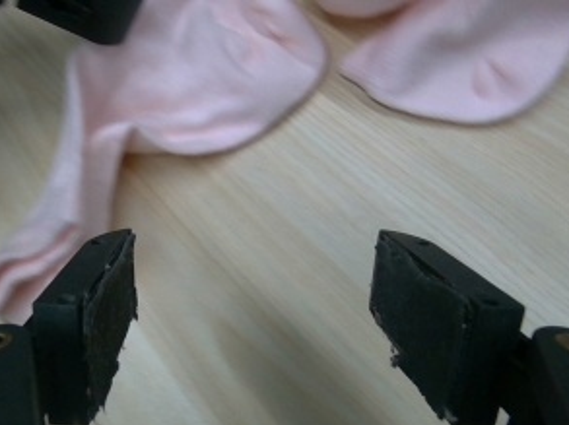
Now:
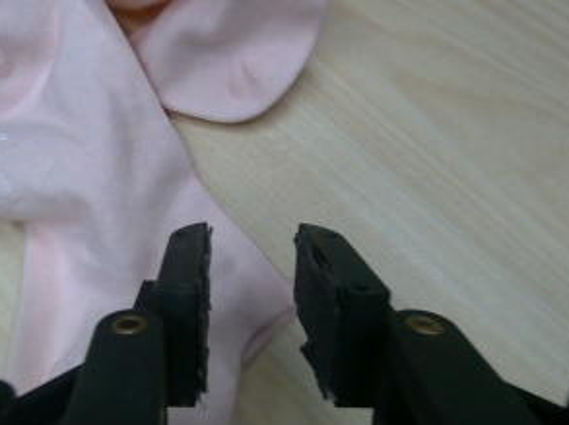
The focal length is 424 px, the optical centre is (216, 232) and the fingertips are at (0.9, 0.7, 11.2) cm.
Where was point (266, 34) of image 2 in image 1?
[519, 31]
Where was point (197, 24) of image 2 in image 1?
[448, 24]
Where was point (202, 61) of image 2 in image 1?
[443, 62]
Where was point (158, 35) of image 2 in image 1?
[402, 39]
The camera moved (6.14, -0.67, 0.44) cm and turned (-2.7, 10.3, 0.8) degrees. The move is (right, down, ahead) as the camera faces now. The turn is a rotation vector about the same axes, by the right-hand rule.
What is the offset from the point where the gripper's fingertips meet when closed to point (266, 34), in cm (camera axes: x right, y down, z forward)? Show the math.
In image 1: (519, 31)
Lens distortion: small
Corrected for the turn = (519, 31) rotated by (2.7, -10.3, -0.8) degrees = (419, 25)
Disparity in x = 419 − 266 = 153 px
Pixels from centre = 419 − 216 = 203 px
Depth = (focal length × move right − pixels from centre × move ahead) ÷ disparity = (424 × 6.14 − 203 × 0.44) ÷ 153 = (2603.36 − 89.32) ÷ 153 = 2514.04 ÷ 153 = 16.4 cm
Right of the camera = (x − centre x) × depth ÷ focal length = (266 − 216) × 16.4 ÷ 424 = 1.9 cm
Down from the camera = (y − centre y) × depth ÷ focal length = (34 − 232) × 16.4 ÷ 424 = -7.7 cm
From the fingertips = (right, down, depth) − fingertips = (1.9, -7.7, 16.4) − (0.9, 0.7, 11.2) = (1.0, -8.4, 5.2) cm
Between the fingers? no
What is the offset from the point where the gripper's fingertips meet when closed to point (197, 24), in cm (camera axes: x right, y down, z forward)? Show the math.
In image 1: (448, 24)
Lens distortion: small
Corrected for the turn = (448, 24) rotated by (2.7, -10.3, -0.8) degrees = (358, 13)
Disparity in x = 358 − 197 = 161 px
Pixels from centre = 358 − 216 = 142 px
Depth = (focal length × move right − pixels from centre × move ahead) ÷ disparity = (424 × 6.14 − 142 × 0.44) ÷ 161 = (2603.36 − 62.48) ÷ 161 = 2540.88 ÷ 161 = 15.8 cm
Right of the camera = (x − centre x) × depth ÷ focal length = (197 − 216) × 15.8 ÷ 424 = -0.7 cm
Down from the camera = (y − centre y) × depth ÷ focal length = (24 − 232) × 15.8 ÷ 424 = -7.8 cm
From the fingertips = (right, down, depth) − fingertips = (-0.7, -7.8, 15.8) − (0.9, 0.7, 11.2) = (-1.6, -8.5, 4.6) cm
Between the fingers? no
